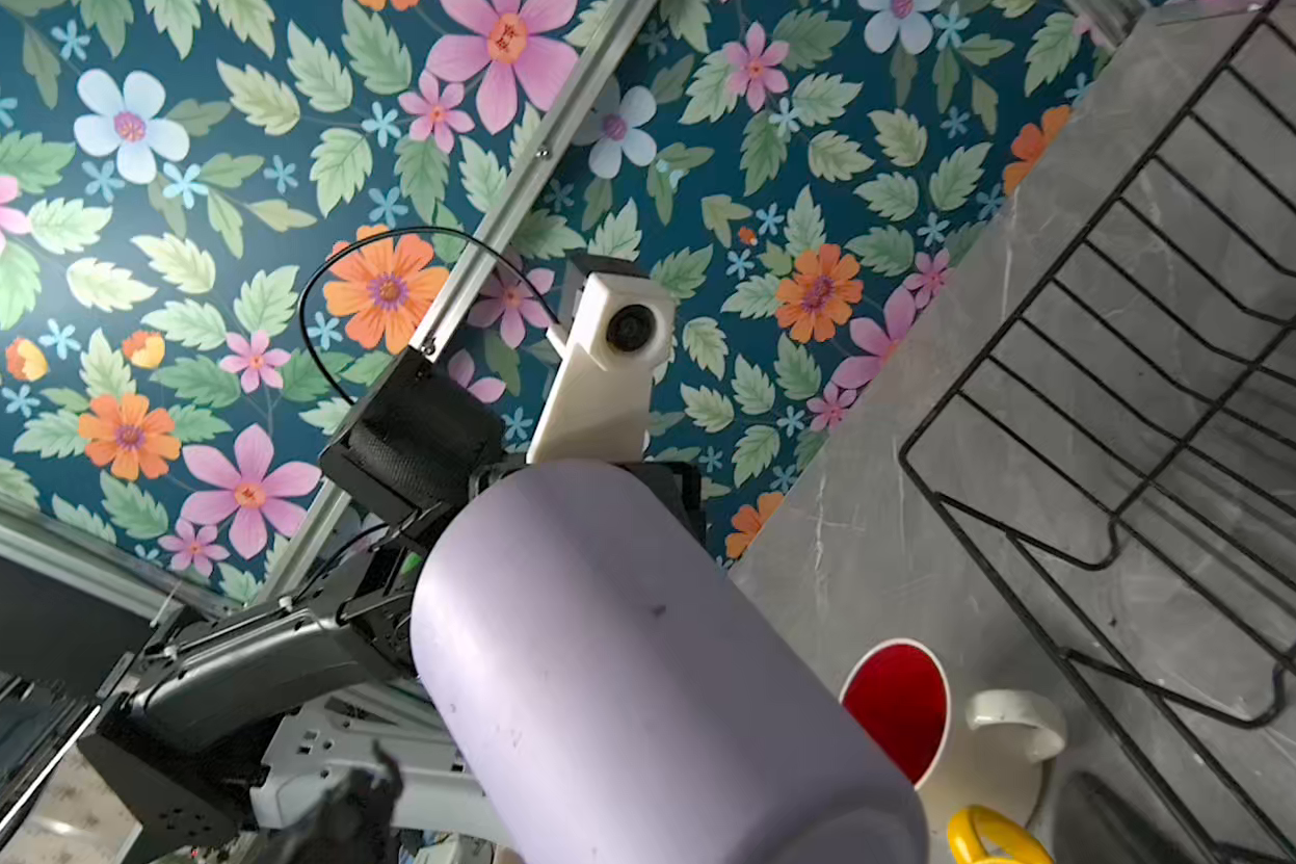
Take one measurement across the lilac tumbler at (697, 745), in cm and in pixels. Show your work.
Real size ≈ 6.9 cm
Edges: (519, 852), (814, 676)
Size in the image = sqrt((814 - 519)^2 + (852 - 676)^2) = 344 px
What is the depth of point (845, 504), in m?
0.654
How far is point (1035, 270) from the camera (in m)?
0.596
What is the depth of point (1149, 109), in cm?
57.6
